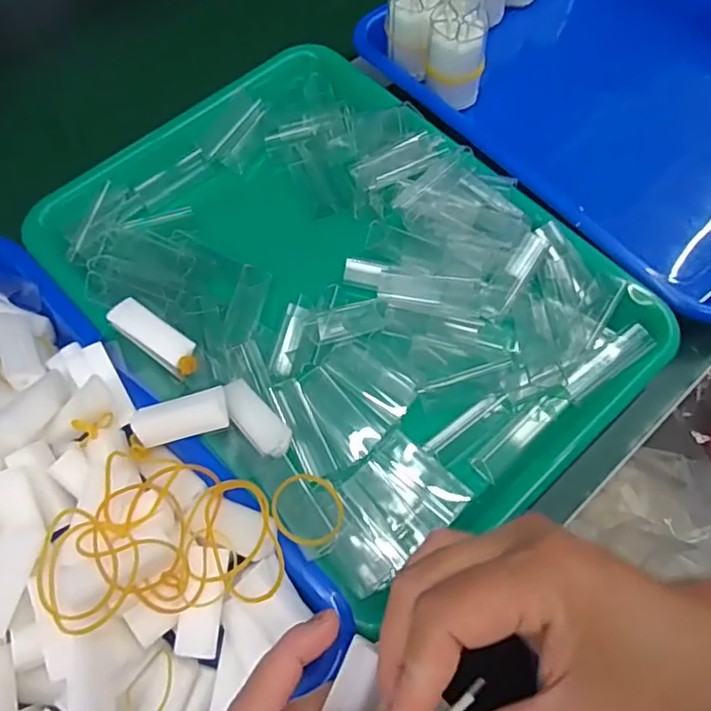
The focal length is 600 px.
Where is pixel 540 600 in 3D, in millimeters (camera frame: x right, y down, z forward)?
(54, 71, 174)

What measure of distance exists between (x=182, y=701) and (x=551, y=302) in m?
0.278

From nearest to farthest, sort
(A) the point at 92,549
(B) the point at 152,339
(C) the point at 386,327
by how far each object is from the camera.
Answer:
(A) the point at 92,549 → (B) the point at 152,339 → (C) the point at 386,327

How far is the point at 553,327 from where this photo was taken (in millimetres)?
345

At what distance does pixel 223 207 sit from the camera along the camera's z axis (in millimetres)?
409

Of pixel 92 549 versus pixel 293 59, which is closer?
pixel 92 549

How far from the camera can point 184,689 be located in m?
0.263

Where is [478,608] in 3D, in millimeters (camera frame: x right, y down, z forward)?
(36, 74, 174)

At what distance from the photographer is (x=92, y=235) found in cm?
37.0

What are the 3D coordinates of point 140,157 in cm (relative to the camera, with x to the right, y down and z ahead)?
(-14.5, -13.3, 40.2)

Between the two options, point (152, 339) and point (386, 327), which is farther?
point (386, 327)

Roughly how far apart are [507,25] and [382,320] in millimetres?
318

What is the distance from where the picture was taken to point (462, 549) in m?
0.198

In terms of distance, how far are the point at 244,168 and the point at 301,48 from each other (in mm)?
97

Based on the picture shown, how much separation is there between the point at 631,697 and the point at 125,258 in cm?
33.9

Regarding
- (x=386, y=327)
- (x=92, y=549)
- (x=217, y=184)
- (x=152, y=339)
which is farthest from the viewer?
(x=217, y=184)

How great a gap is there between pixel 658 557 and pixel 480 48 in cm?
44.5

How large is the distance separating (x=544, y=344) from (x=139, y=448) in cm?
22.7

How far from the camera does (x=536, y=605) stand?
0.174 m

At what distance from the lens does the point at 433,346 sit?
13.58 inches

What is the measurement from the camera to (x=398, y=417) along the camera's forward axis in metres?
0.330

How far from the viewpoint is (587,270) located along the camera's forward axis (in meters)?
0.356
